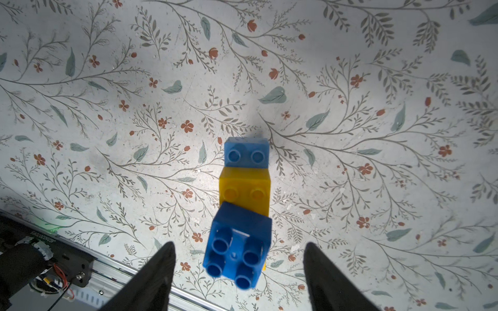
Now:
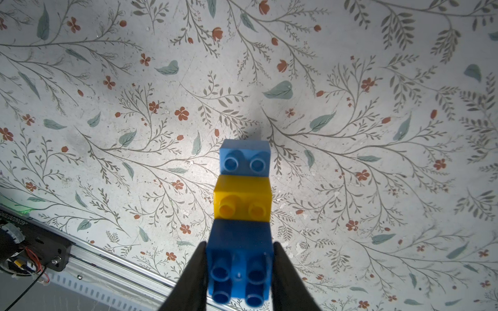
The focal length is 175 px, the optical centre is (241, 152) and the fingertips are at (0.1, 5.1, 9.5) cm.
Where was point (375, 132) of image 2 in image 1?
[372, 124]
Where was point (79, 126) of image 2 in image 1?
[99, 146]
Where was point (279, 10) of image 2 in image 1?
[265, 26]
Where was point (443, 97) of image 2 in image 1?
[434, 84]
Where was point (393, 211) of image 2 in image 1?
[404, 204]
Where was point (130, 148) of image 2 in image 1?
[144, 163]
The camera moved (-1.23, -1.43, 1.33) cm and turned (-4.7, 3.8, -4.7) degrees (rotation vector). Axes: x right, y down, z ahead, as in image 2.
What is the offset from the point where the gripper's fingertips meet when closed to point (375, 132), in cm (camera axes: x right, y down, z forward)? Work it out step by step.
Same point in image 1: (372, 124)
Lens distortion: small, but non-square pixels can throw off triangulation
Depth by eye: about 21.1 cm
Right of the camera: about 16.3 cm
Down from the camera: about -2.3 cm
From the fingertips = (right, down, depth) - fingertips = (16.3, -2.3, 21.1) - (0.1, 5.1, 9.5) = (16.2, -7.4, 11.6) cm
Between the fingers? no
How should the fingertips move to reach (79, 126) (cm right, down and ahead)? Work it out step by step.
Same point in image 1: (99, 146)
Lens distortion: small
With the camera's turn undone = (99, 146) rotated by (4.7, -3.8, 4.7) degrees = (79, 118)
Disparity in y = 118 - 126 = -8 px, too small to triangulate
Depth by eye: about 23.1 cm
Right of the camera: about -21.5 cm
Down from the camera: about -3.2 cm
From the fingertips = (right, down, depth) - fingertips = (-21.5, -3.2, 23.1) - (0.1, 5.1, 9.5) = (-21.6, -8.3, 13.6) cm
Between the fingers? no
